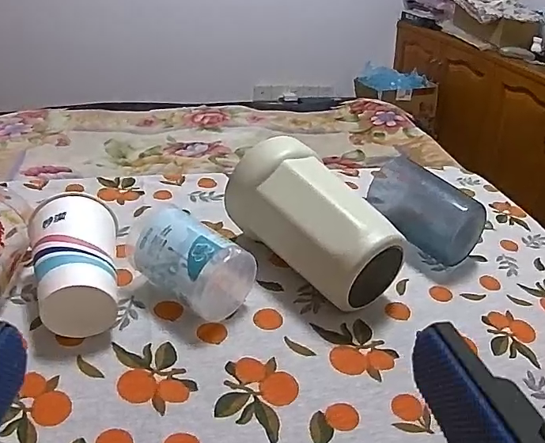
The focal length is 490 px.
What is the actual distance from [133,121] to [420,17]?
152.2 centimetres

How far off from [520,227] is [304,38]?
6.507 feet

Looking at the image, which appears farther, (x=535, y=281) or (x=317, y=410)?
(x=535, y=281)

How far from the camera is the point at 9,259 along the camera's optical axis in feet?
0.998

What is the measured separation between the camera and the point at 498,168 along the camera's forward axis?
1.752m

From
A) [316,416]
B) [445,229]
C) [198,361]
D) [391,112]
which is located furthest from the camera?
[391,112]

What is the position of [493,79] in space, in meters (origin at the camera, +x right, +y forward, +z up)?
(0.878, 1.712, 0.537)

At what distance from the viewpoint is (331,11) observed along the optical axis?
7.267 ft

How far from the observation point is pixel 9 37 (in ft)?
6.034

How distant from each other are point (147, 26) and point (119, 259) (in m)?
1.923

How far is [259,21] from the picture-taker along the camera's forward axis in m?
2.149

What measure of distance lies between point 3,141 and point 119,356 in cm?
109.2

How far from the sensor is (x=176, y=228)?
12.83 inches

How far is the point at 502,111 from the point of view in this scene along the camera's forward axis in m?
1.685

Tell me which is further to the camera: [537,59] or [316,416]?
[537,59]

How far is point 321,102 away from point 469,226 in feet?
4.290

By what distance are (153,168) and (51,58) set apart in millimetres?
1255

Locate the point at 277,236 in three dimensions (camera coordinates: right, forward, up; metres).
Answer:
(0.004, 0.358, -0.011)

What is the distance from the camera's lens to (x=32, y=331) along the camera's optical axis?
293 mm

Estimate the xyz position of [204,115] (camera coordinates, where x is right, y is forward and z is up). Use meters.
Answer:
(-0.207, 1.462, 0.327)

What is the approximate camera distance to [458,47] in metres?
1.892

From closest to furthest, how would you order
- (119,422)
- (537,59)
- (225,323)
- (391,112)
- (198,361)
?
(119,422)
(198,361)
(225,323)
(391,112)
(537,59)

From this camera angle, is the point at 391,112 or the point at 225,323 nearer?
the point at 225,323
